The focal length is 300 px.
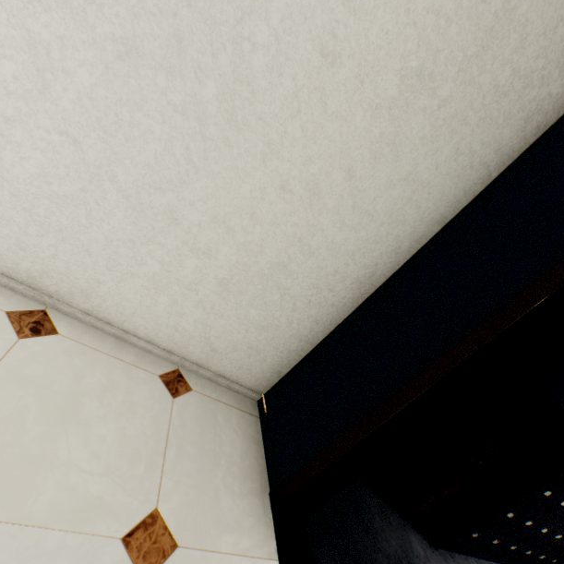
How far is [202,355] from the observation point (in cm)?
183

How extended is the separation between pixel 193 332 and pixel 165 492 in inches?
30.5

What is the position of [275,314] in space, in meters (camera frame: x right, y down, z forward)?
(-0.04, 0.20, 1.78)

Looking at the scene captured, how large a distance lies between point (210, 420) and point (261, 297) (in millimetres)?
756

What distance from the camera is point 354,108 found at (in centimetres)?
132

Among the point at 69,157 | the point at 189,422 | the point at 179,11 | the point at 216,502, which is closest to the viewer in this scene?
the point at 179,11

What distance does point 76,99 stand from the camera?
44.2 inches

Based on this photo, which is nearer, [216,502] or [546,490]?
[216,502]

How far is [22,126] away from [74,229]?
1.37 feet

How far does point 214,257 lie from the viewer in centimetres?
153

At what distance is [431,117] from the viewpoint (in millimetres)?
1403

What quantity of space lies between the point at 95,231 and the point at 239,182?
0.70 metres

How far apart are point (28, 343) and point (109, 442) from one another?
56cm

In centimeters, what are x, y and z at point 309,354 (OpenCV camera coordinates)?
(19, 49, 197)

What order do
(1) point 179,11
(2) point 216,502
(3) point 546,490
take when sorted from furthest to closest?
(3) point 546,490
(2) point 216,502
(1) point 179,11

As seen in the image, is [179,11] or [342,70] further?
[342,70]

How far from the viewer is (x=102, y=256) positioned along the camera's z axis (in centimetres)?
142

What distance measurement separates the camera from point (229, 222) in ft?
4.79

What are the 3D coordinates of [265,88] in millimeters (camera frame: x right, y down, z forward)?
(-68, -796, 1221)

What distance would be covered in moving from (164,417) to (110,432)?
0.28 m

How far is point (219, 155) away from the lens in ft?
4.29

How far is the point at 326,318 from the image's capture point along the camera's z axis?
1869 millimetres

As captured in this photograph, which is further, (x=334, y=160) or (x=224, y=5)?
(x=334, y=160)
